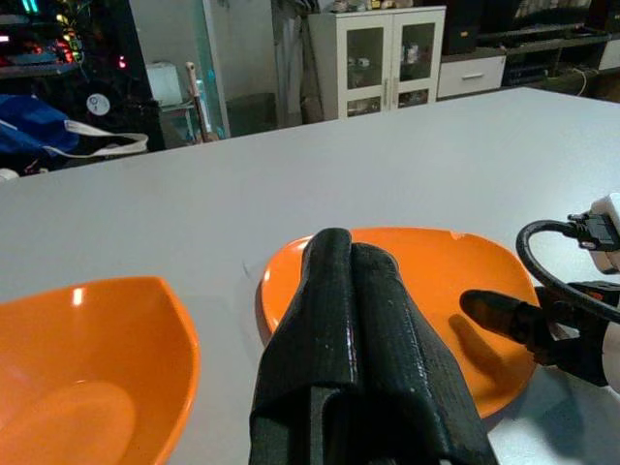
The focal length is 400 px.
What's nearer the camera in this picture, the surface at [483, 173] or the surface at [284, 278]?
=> the surface at [284, 278]
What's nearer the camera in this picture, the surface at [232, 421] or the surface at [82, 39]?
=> the surface at [232, 421]
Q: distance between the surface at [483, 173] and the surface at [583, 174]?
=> 124 millimeters
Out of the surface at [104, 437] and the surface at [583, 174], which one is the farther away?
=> the surface at [583, 174]
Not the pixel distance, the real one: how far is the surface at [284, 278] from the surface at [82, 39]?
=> 1094 millimeters
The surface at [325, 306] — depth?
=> 67 millimeters
